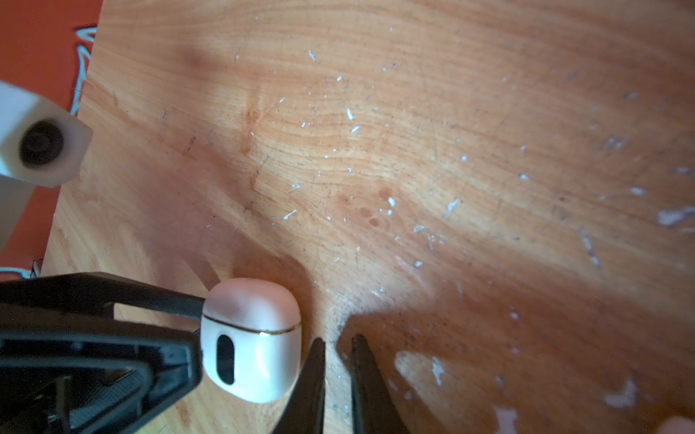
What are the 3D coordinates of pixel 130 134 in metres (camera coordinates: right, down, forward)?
(-0.192, -0.065, 0.224)

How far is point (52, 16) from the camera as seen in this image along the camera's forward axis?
0.30 m

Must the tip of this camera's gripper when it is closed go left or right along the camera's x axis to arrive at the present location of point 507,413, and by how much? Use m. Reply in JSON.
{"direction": "right", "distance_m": 0.052}

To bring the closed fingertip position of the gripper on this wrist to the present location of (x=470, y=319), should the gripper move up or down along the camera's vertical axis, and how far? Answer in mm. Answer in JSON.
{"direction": "up", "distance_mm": 17}

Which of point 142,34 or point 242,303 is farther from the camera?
point 142,34

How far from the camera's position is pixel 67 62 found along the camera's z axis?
1.067 feet

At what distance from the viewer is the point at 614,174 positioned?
0.217 feet

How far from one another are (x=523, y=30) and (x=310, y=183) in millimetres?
93

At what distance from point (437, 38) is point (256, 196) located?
10.8 centimetres

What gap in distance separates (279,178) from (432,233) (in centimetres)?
7.9

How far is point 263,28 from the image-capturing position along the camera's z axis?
0.14m

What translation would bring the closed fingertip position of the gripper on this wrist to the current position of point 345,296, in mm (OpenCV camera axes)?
(4, -16, 9)

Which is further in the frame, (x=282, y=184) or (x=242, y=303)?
(x=282, y=184)

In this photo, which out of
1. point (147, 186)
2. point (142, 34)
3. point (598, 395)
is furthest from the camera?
point (142, 34)

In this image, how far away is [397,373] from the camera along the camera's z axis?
90 millimetres

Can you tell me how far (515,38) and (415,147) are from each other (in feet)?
0.14

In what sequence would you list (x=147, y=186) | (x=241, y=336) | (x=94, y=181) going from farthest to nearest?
(x=94, y=181) > (x=147, y=186) > (x=241, y=336)

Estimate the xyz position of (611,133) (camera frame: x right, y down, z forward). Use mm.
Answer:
(75, -20, 67)

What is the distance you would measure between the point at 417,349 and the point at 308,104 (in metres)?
0.11

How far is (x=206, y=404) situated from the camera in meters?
0.14

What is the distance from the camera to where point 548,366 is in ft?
0.23

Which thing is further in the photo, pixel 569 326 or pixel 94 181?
pixel 94 181

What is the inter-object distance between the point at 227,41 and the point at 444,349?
0.657 ft

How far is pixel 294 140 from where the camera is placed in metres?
0.12

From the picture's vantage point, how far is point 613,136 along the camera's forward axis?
67 mm

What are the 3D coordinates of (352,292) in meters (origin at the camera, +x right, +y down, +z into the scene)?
(0.006, 0.033, 0.102)

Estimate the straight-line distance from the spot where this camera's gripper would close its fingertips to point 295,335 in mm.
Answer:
20
